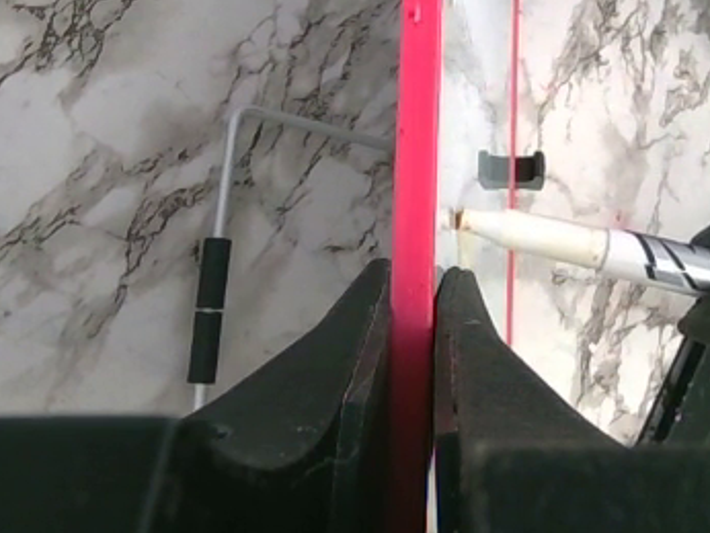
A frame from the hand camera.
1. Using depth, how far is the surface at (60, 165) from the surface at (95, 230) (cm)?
~2.5 cm
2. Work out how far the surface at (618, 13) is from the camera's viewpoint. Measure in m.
About 0.480 m.
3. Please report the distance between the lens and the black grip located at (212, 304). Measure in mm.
Looks like 310 mm.
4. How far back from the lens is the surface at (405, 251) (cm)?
Roughly 11.8 cm.
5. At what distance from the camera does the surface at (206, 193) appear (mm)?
Roughly 314 mm from the viewpoint.
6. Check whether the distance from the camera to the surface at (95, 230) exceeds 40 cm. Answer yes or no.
no
